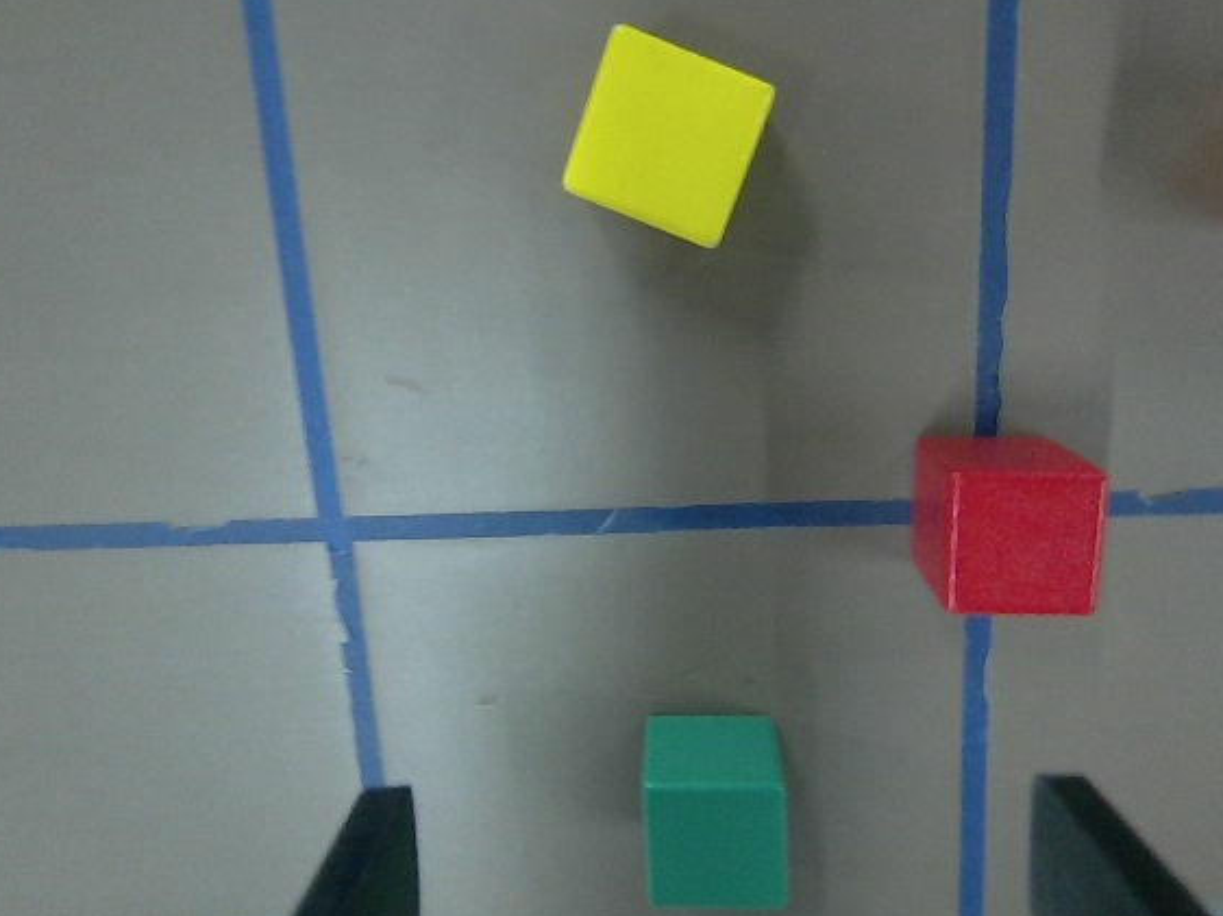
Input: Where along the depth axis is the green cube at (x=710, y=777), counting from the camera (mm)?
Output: 350 mm
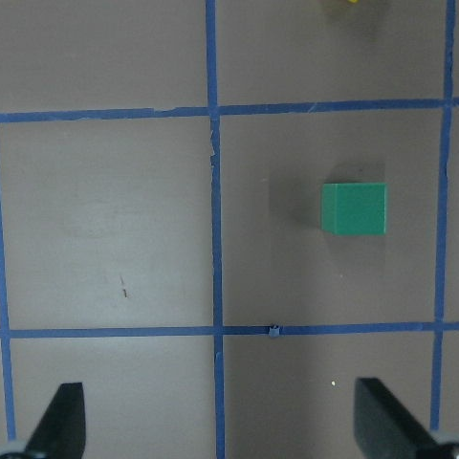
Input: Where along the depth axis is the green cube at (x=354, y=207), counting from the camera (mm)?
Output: 423 mm
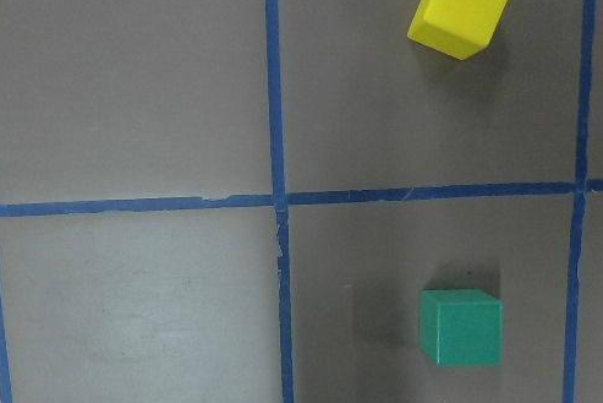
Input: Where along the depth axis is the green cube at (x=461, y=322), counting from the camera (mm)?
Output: 424 mm
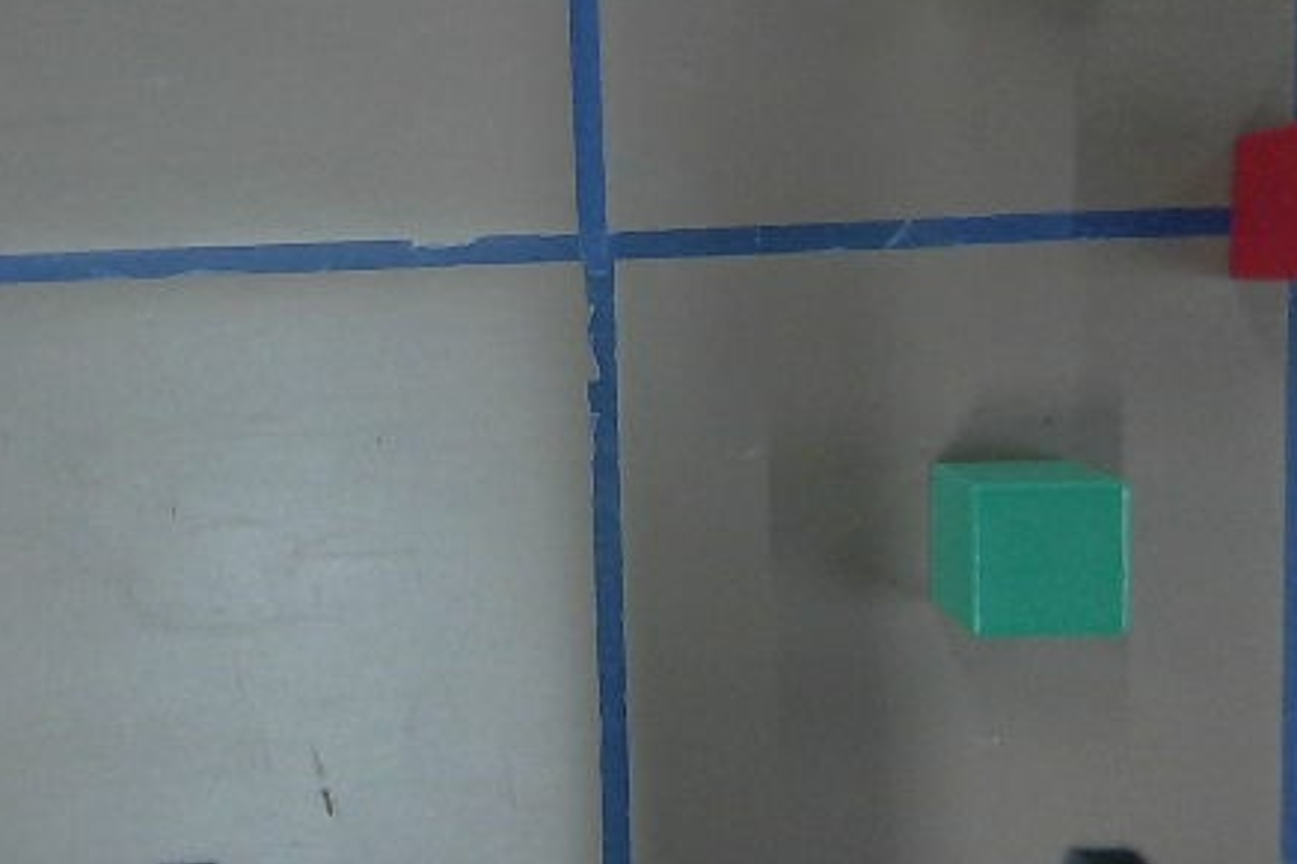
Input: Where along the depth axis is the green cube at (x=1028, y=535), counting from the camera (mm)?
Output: 428 mm
